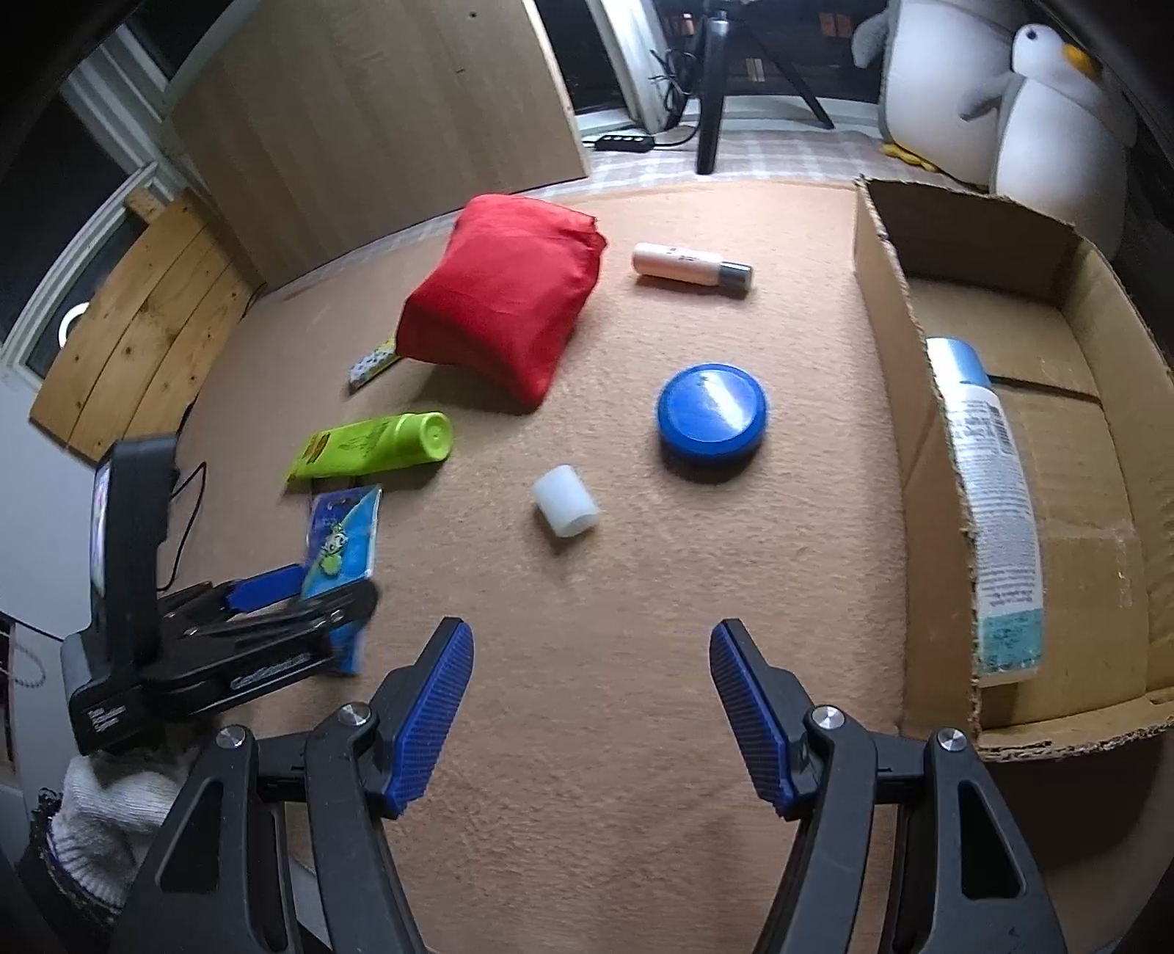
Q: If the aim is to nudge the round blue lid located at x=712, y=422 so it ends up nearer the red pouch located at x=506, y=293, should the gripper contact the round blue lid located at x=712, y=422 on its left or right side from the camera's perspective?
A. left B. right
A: B. right
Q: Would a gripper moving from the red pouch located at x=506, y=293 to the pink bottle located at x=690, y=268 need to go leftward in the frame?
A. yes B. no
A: B. no
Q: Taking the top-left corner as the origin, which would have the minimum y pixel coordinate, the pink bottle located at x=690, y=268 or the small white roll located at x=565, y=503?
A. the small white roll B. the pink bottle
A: B. the pink bottle
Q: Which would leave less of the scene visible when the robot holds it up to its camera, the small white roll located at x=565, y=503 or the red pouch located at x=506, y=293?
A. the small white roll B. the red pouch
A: B. the red pouch
